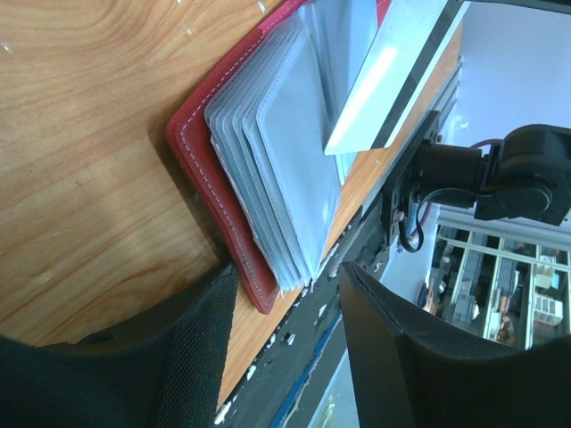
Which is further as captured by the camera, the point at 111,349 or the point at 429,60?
the point at 429,60

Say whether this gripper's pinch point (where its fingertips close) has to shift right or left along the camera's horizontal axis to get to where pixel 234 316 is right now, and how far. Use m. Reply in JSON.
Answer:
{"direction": "left", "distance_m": 0.020}

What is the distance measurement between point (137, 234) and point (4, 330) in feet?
0.12

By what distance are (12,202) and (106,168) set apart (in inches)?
0.88

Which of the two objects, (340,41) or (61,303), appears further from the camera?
(340,41)

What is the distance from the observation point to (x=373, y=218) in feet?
1.08

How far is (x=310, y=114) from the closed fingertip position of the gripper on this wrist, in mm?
59

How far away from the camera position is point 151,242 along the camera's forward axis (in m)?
0.11

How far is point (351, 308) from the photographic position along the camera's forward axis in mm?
120

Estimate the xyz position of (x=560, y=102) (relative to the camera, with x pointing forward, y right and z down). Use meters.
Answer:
(0.590, 0.424, -0.173)

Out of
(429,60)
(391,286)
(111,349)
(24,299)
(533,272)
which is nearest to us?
(111,349)

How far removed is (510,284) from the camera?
449.5 cm

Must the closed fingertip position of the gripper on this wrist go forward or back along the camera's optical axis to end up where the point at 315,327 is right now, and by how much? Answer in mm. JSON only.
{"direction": "forward", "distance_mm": 106}

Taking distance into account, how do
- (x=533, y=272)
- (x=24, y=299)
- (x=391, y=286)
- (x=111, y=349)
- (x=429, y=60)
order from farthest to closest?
(x=533, y=272) → (x=391, y=286) → (x=429, y=60) → (x=24, y=299) → (x=111, y=349)

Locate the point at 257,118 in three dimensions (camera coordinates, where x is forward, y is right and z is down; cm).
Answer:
(11.0, -0.8, -2.7)

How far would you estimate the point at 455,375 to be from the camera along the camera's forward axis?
49 millimetres

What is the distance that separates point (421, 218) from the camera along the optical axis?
1.664 feet

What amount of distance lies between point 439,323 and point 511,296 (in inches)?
200.14

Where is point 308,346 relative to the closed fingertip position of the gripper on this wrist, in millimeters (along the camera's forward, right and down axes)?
(101, 16, 66)

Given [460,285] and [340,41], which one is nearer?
[340,41]

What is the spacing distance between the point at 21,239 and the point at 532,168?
1.192 feet

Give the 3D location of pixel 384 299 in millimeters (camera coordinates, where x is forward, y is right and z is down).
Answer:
(102, 26, 23)

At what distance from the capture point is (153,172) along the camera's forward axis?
10.7 cm

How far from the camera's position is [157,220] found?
0.11 metres

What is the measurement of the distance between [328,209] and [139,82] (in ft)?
0.35

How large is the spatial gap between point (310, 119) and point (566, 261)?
218.43 inches

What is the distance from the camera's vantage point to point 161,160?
0.11 meters
